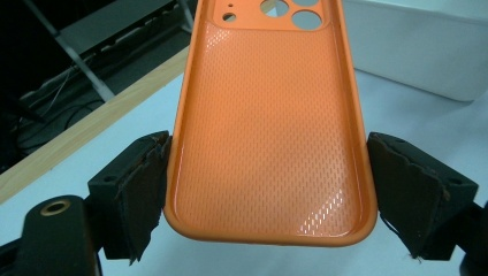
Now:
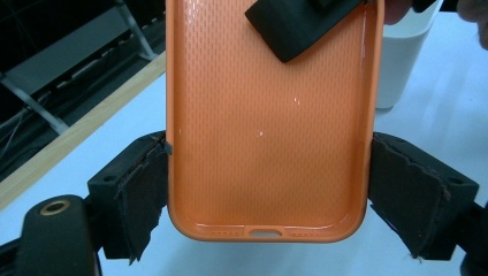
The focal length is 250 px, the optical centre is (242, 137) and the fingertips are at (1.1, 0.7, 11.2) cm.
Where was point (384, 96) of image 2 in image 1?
[463, 87]
